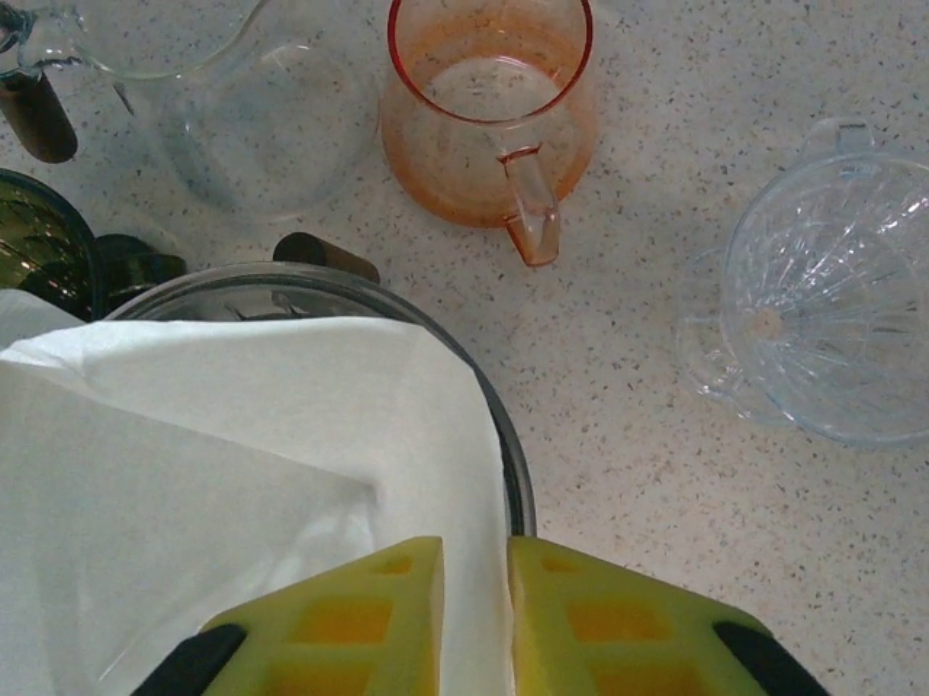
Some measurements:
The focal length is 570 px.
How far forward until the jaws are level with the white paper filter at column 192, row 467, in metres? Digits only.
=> 0.038
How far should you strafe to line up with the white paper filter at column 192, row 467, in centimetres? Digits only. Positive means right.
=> -6.6
